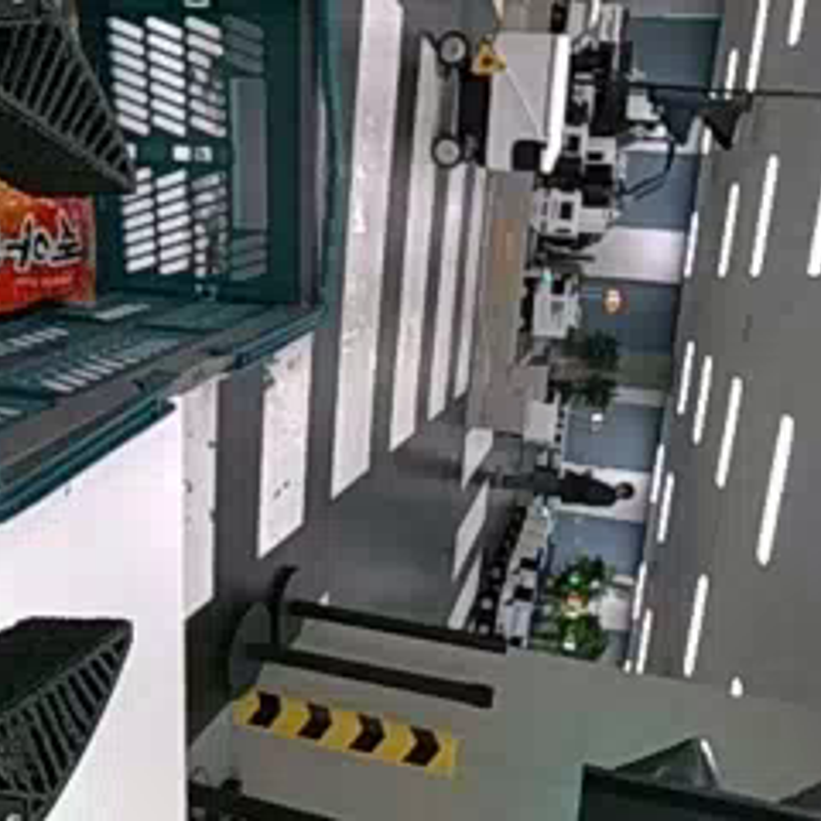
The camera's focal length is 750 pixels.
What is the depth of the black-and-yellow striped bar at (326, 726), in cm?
260.7
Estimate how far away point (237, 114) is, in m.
0.45
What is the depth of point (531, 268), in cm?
913.2
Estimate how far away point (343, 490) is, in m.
3.54
